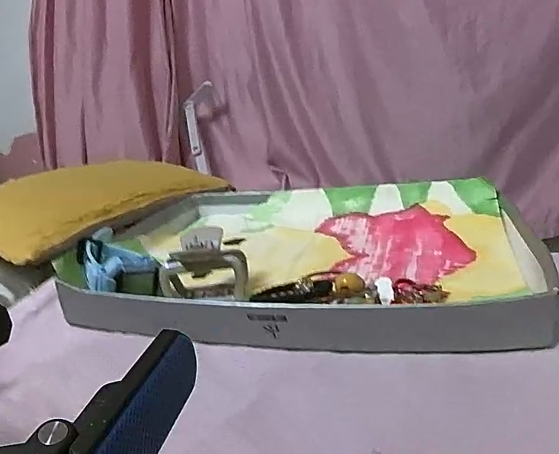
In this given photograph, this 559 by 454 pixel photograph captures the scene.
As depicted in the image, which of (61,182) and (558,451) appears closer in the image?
(558,451)

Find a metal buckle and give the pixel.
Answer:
(202,276)

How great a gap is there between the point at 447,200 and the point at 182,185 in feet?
2.172

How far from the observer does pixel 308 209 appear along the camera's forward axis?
48.4 centimetres

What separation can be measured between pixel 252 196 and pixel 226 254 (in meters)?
0.205

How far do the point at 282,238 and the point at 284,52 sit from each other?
1104 millimetres

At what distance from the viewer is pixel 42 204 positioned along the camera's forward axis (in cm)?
70.8

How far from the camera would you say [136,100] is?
1.659 metres

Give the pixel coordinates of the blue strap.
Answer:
(109, 270)

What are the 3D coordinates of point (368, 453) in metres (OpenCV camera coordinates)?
(0.034, 0.099, 0.181)

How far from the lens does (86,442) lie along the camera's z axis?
74mm

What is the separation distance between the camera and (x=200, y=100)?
1.564m

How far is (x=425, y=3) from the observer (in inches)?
45.29

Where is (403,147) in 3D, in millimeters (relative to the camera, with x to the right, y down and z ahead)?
(375, -244, 1346)

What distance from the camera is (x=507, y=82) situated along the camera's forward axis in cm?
113.5

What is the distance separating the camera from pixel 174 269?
0.318 metres

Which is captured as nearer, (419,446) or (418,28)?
(419,446)

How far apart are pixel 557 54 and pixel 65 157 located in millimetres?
2015

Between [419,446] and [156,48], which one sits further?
[156,48]
